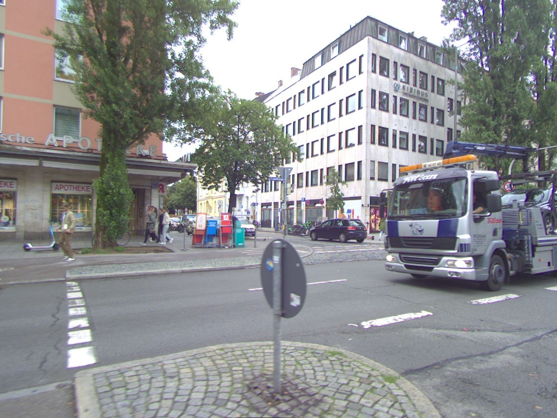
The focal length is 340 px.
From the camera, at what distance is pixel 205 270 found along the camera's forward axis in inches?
379

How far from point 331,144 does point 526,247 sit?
1212 inches

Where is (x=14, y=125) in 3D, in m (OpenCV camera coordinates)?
(-12.57, -3.81, 15.81)

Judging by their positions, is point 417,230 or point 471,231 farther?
point 417,230

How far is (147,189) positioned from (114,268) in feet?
42.8

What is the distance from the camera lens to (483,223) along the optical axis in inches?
300

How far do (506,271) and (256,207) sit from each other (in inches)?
1823

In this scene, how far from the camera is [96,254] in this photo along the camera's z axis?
38.0 feet

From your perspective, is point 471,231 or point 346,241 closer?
point 471,231

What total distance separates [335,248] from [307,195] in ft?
82.0

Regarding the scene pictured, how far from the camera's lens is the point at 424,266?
26.9 ft

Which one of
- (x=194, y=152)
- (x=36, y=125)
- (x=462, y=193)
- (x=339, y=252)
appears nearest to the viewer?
(x=462, y=193)

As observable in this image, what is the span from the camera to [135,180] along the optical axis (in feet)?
61.7

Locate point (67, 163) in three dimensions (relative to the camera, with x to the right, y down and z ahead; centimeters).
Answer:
(-1004, -205, 1588)

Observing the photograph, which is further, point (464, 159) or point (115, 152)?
point (115, 152)

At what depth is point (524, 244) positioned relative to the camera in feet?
27.3

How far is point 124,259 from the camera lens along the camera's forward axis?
11.0 metres

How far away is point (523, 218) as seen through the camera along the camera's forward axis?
866 centimetres

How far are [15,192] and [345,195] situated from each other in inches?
1073

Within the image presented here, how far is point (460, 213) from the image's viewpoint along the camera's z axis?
776 cm

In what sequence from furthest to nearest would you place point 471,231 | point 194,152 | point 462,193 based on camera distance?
point 194,152, point 462,193, point 471,231

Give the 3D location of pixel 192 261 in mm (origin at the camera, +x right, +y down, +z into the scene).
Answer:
(-2756, 1591, 10794)

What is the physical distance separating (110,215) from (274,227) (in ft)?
94.4
